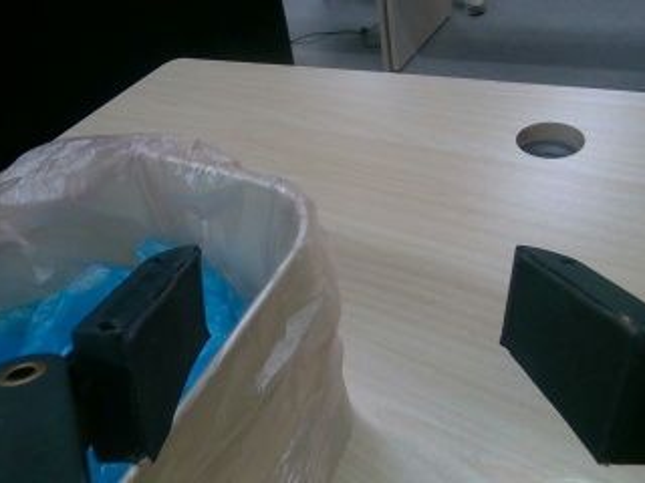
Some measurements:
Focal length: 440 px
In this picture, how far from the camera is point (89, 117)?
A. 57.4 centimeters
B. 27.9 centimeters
A.
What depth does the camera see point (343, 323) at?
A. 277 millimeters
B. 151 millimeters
A.
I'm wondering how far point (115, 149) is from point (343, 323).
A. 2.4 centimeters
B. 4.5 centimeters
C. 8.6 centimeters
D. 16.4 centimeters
D.
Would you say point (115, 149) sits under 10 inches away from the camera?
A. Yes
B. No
A.
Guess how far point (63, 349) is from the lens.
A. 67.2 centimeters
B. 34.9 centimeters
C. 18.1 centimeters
C.
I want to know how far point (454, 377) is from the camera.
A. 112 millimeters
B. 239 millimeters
B.
